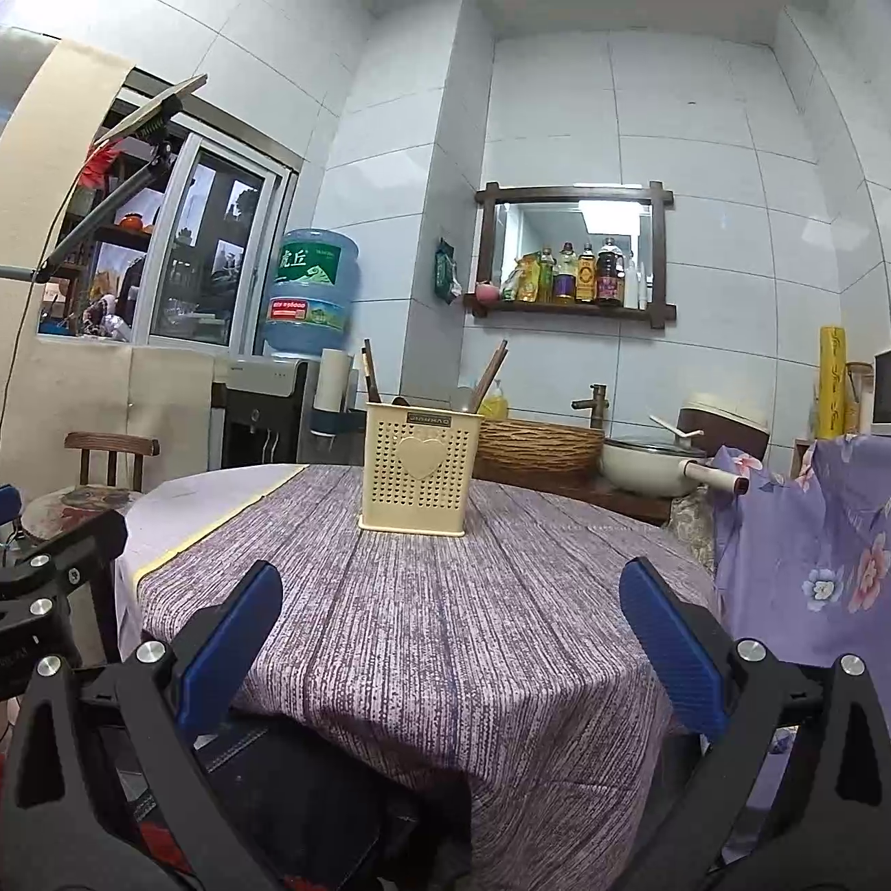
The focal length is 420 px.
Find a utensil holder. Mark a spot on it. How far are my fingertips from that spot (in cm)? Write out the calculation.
Where the fingertips would meet: pixel (454, 557), depth ≈ 12.9 cm
Utensil holder: pixel (420, 455), depth ≈ 50.6 cm
Ahead = object depth - fingertip depth = 50.6 - 12.9 = 37.7 cm
Right of the fingertips ≈ -3.7 cm
Down from the fingertips ≈ -2.0 cm
Distance = √(ahead² + right² + down²) = √(37.7² + (-3.7)² + (-2.0)²) = 37.9 cm
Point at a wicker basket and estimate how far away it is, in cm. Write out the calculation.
Location: (523, 446)
Opposite edges: (537, 470), (543, 423)
Apparent span = √((543 - 537)² + (470 - 423)²) = 47 px
True span ≈ 12.3 cm
Depth = focal length × true span / apparent span = 420 × 12.3 / 47 = 109.9 cm
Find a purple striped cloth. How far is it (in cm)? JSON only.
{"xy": [485, 653], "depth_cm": 26.1}
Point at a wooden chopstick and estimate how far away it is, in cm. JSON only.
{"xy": [477, 399], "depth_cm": 55.6}
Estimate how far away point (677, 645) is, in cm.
7.8
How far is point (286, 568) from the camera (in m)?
0.353
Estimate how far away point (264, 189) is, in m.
1.197
